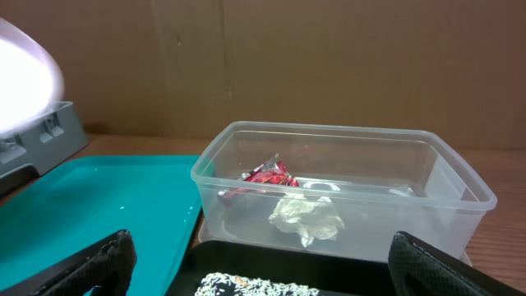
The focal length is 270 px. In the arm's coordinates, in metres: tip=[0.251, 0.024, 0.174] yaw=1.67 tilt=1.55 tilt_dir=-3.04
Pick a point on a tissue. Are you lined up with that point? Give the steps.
Tissue: at (306, 217)
Spot straight below the gripper: below the picture
Error right in the picture ≈ 0.047 m
Error up in the picture ≈ 0.162 m
Picture right, in the arm's axes = (cos(yaw), sin(yaw)) = (cos(1.67), sin(1.67)) = (-0.099, 0.995)
Picture up, in the arm's axes = (-sin(yaw), cos(yaw)) = (-0.995, -0.099)
Move = error right * picture right + error up * picture up = 0.047 * (-0.099, 0.995) + 0.162 * (-0.995, -0.099) = (-0.166, 0.031) m
Target = tip + move = (0.251, 0.024) + (-0.166, 0.031) = (0.085, 0.055) m
Length of the move = sqrt((-0.166)^2 + 0.031^2) = 0.169 m
Lined up (within 0.02 m)? 0.169 >= 0.02, so no
